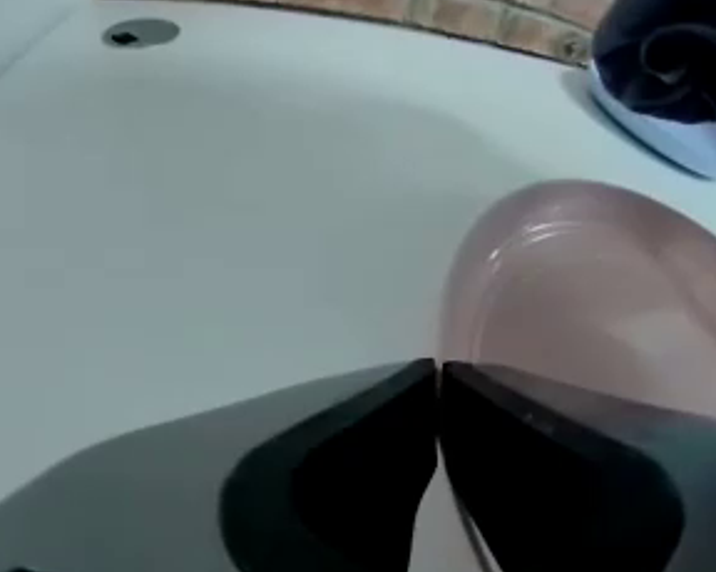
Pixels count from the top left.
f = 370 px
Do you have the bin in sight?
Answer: No
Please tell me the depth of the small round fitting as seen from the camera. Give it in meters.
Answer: Approx. 0.259m
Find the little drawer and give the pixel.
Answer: I can't see the little drawer here.
